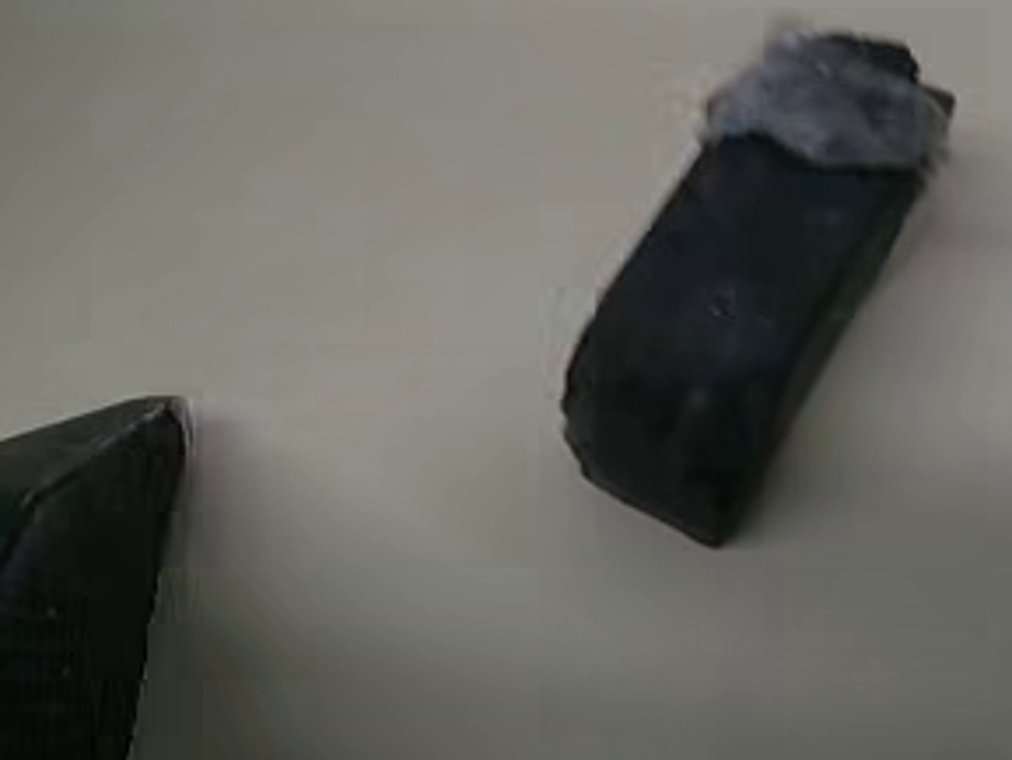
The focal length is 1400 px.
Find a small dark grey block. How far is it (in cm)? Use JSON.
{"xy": [747, 302], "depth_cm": 9.2}
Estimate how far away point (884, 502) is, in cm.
9.9
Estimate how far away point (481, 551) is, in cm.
9.9
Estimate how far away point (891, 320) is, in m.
0.106
